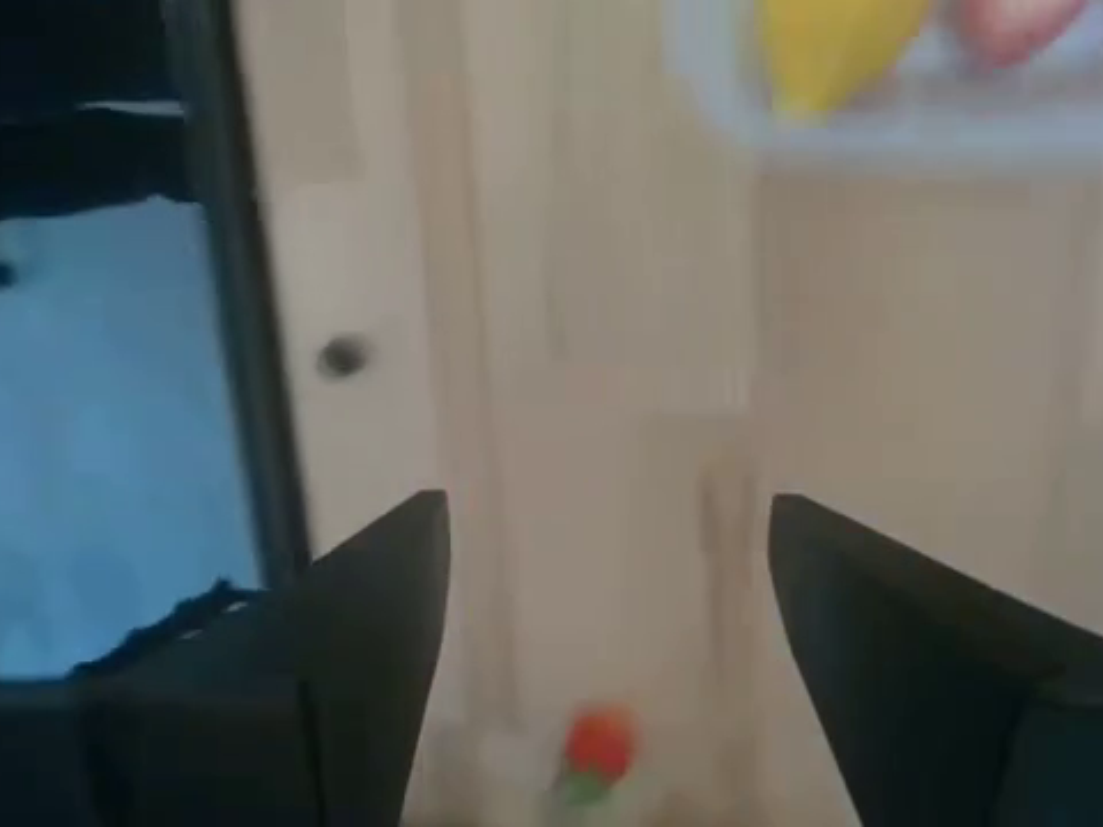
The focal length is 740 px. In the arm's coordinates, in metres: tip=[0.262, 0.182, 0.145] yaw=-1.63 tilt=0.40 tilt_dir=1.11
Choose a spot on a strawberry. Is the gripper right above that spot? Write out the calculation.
Strawberry: pixel (598, 740)
Going straight down, the gripper lands at: (742, 383)
Offset right in the picture ≈ -0.044 m
Offset up in the picture ≈ -0.136 m
Picture right, in the arm's axes = (cos(yaw), sin(yaw)) = (cos(-1.63), sin(-1.63)) = (-0.059, -0.998)
Picture up, in the arm's axes = (-sin(yaw), cos(yaw)) = (0.998, -0.059)
Move = offset right × picture right + offset up × picture up = -0.044 × (-0.059, -0.998) + (-0.136) × (0.998, -0.059) = (-0.133, 0.052) m
New position = tip + move = (0.262, 0.182) + (-0.133, 0.052) = (0.129, 0.234) m
Distance to move = √((-0.133)² + 0.052²) = 0.143 m
Lined up (within 0.02 m)? 0.143 ≥ 0.02, so no
